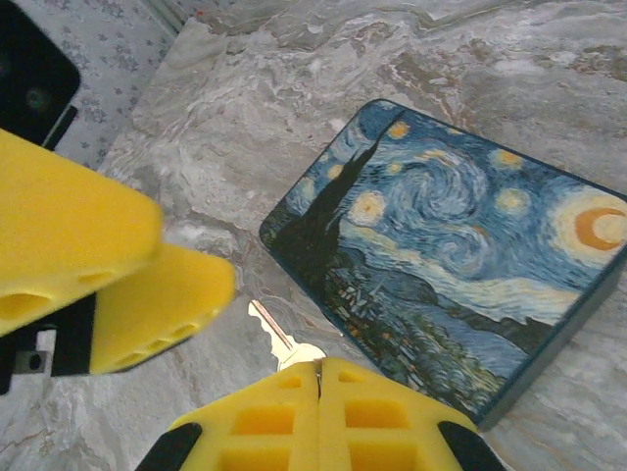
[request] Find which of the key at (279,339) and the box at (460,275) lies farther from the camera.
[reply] It's the key.
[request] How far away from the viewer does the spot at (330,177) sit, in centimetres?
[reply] Roughly 25.0 cm from the viewpoint.
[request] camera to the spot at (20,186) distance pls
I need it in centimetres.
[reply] Roughly 7.1 cm from the viewpoint.
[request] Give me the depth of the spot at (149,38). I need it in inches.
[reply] It's 28.0 in away.
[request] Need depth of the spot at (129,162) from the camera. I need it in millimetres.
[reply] Roughly 565 mm.
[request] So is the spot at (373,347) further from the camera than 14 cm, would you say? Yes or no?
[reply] Yes.
